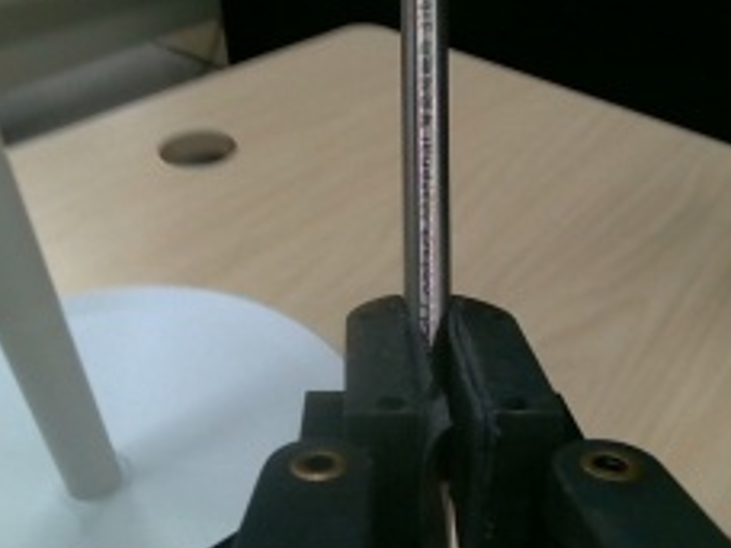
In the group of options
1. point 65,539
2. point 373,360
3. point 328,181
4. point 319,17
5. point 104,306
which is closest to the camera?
point 373,360

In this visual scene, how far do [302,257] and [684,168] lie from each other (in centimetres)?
25.4

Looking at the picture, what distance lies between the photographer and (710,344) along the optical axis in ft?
1.037

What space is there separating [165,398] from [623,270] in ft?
0.768

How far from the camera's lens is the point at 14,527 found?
0.733ft

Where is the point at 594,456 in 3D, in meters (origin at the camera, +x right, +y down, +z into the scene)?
(0.024, 0.019, 0.072)

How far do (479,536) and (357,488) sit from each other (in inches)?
0.86

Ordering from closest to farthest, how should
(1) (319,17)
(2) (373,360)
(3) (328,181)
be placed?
1. (2) (373,360)
2. (3) (328,181)
3. (1) (319,17)

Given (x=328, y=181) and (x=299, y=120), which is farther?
(x=299, y=120)

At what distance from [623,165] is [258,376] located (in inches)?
11.34

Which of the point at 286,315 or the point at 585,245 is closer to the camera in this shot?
the point at 286,315

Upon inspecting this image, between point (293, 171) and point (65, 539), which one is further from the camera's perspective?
point (293, 171)

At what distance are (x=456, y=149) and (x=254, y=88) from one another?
165 mm

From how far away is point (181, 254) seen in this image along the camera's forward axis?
361mm

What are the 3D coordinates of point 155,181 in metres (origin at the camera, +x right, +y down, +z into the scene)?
(-0.125, -0.055, 0.417)

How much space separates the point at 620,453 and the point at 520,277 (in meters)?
0.286

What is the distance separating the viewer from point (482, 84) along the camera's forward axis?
0.539m

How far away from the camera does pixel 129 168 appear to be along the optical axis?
16.82 inches

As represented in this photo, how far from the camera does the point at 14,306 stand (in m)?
0.178

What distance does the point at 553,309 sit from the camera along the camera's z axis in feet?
1.091

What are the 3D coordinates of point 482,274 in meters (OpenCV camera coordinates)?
(0.059, 0.000, 0.354)

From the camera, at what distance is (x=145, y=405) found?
26.6cm

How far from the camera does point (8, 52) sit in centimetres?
140.3
